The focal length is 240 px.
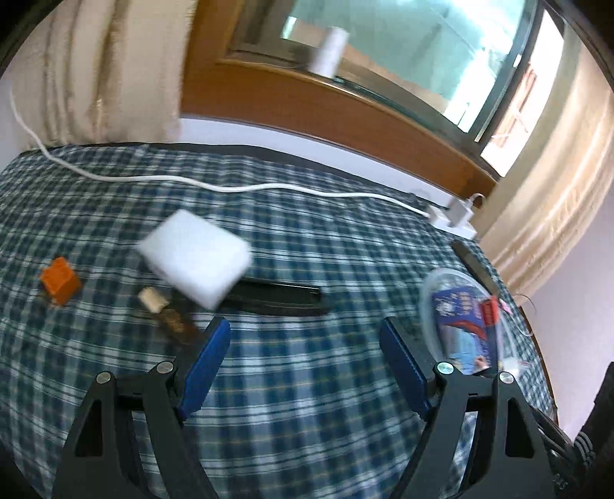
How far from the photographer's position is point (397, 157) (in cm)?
46.1

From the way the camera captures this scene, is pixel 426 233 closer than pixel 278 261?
No

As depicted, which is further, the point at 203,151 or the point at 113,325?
the point at 203,151

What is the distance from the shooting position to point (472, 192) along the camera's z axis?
0.560m

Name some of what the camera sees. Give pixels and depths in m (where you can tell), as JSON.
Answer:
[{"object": "clear bowl", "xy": [428, 307]}, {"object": "orange brick", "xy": [61, 280]}, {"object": "checked cloth", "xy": [307, 403], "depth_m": 0.156}, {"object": "white sponge block", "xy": [194, 257], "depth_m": 0.171}, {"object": "long black case", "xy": [280, 298], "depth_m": 0.200}]

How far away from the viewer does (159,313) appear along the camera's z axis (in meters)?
0.147

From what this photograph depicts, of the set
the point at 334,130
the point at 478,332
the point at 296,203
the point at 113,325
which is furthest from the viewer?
the point at 334,130

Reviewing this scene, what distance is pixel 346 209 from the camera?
36.1 centimetres

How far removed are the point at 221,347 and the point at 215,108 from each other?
1.301ft

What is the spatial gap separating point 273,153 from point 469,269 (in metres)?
0.449

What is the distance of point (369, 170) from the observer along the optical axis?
482mm

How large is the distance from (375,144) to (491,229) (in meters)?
0.401

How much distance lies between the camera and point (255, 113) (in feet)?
1.163

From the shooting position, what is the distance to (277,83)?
12.47 inches

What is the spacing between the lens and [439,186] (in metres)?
0.537

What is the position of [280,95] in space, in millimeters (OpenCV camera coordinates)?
(-39, -276, 336)

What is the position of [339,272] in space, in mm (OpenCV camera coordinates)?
(42, 18, 266)
